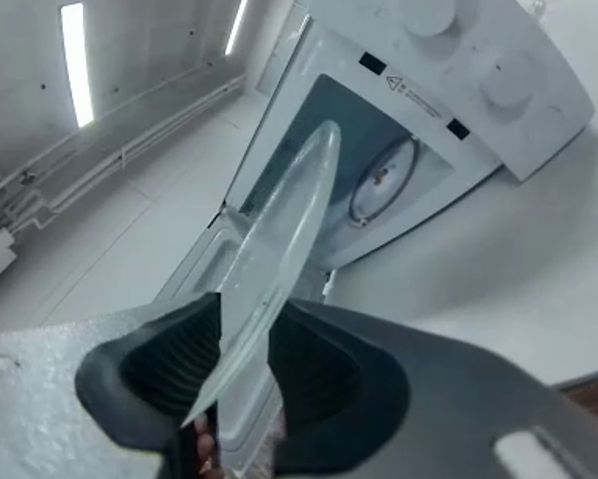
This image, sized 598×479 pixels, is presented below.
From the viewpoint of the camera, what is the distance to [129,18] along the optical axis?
4.594 ft

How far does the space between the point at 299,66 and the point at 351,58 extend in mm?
43

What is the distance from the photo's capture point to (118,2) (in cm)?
114.2

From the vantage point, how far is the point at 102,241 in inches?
78.77

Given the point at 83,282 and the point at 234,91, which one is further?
the point at 234,91

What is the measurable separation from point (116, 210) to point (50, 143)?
3.655 ft

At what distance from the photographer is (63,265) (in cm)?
171.1

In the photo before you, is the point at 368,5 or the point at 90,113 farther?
the point at 90,113

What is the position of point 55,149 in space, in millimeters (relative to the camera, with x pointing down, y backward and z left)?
(-714, -1349, 2206)

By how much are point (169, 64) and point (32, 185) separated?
2.56 m

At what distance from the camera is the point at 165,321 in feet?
0.24

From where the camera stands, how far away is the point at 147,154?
8.356 feet

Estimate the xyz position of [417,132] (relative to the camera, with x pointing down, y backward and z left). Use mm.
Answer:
(-87, -190, -107)

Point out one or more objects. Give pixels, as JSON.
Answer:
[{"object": "round ring", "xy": [385, 179]}]

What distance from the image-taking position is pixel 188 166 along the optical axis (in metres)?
2.79

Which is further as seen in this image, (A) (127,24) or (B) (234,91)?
(B) (234,91)

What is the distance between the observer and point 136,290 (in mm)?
2063

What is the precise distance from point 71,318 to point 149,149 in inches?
88.34
